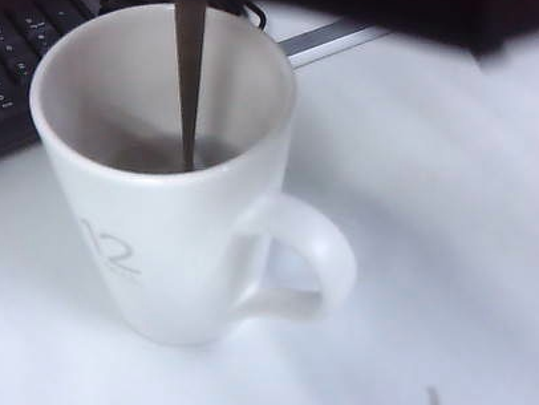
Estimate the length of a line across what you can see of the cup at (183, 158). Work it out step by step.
Physical size ≈ 13.4 cm
Edges: (134, 8), (238, 323)
Size in the image = √((238 − 134)² + (323 − 8)²) = 332 px
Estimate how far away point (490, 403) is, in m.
0.255
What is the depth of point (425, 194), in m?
0.325
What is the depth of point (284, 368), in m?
0.262
